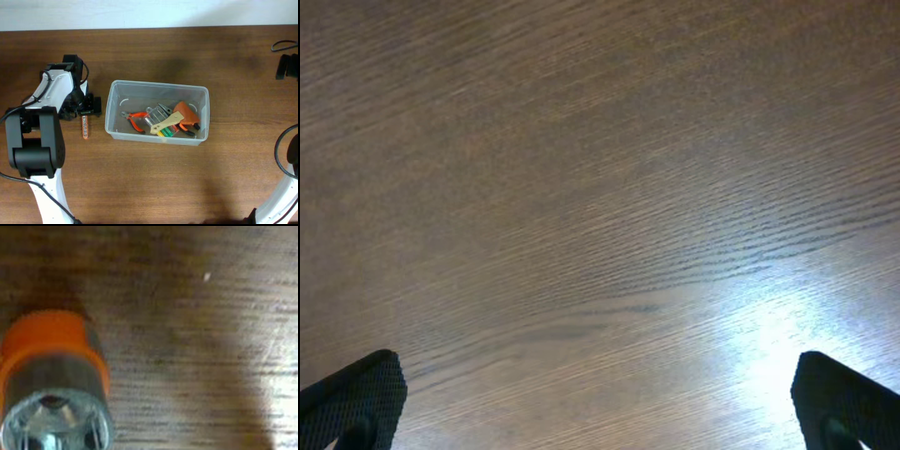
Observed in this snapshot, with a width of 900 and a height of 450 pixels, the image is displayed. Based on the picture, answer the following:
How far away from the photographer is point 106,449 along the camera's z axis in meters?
0.067

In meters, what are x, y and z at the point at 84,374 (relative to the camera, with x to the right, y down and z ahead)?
(-0.010, 0.005, 0.065)

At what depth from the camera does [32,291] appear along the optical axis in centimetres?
7.3

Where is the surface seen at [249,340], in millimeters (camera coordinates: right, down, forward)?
(17, 0, 88)

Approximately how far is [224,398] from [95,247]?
0.041m

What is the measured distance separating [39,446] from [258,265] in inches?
1.84

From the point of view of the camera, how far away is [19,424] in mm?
63

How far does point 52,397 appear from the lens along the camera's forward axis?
0.207ft

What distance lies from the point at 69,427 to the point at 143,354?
24 millimetres

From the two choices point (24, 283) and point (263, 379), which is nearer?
point (24, 283)

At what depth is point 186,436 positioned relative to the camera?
0.097 meters

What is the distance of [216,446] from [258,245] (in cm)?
4.4

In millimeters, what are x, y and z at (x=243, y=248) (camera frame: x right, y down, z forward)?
(15, -15, 78)

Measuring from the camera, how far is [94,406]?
0.065 m

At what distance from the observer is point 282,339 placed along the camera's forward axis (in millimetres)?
89

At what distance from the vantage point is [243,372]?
91 millimetres

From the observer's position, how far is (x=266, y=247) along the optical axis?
79 mm
